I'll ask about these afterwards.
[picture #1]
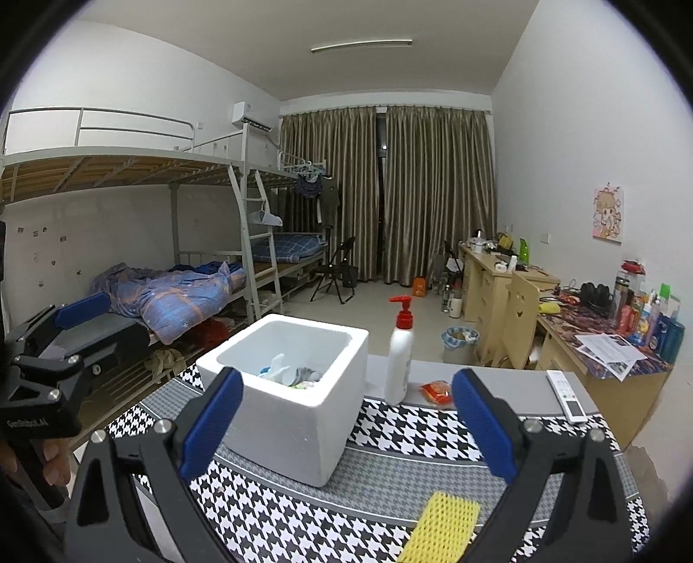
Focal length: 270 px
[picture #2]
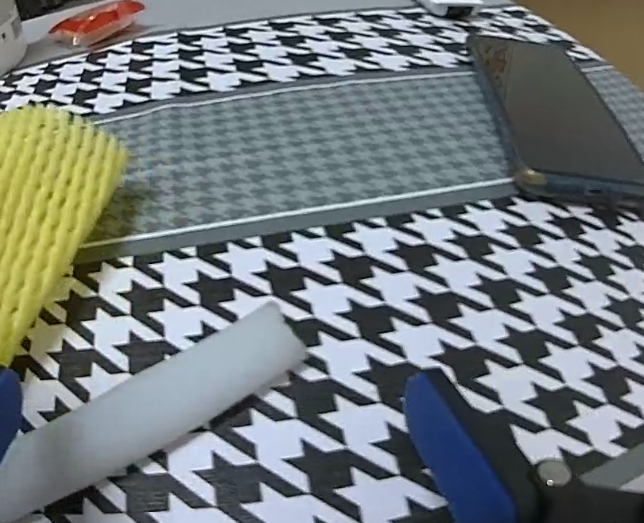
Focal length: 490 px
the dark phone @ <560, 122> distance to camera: 0.22 m
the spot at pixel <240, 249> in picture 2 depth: 0.18 m
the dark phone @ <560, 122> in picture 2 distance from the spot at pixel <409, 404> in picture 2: 0.18 m
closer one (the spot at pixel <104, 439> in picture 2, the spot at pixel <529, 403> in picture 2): the spot at pixel <104, 439> in picture 2
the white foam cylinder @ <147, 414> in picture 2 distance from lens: 0.12 m
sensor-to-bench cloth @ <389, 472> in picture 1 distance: 0.31 m
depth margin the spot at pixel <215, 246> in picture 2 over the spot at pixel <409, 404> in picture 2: 0.06 m
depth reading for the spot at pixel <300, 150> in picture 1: 3.81 m
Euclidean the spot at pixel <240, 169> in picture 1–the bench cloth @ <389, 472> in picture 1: 2.18 m
